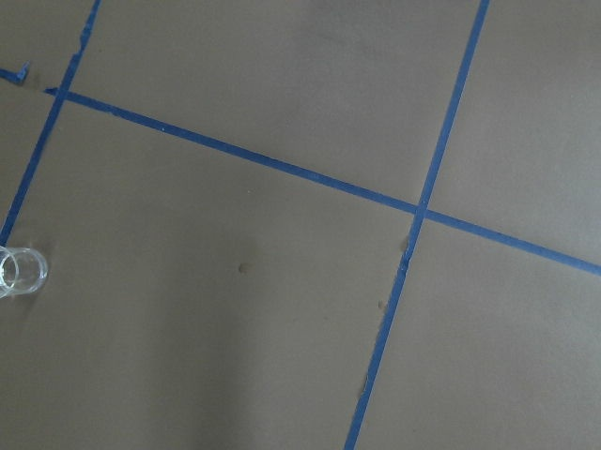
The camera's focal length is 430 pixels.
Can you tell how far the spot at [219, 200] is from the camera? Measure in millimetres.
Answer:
Around 458 millimetres.
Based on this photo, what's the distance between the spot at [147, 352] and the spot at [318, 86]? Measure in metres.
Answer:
My estimate is 0.332 metres.
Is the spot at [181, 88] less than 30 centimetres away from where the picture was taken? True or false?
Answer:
false
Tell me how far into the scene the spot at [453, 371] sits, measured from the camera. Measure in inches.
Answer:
Roughly 17.9 inches from the viewpoint.
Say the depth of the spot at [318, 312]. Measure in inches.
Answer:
Close to 17.9 inches.
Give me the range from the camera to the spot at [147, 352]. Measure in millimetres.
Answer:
Approximately 442 millimetres.
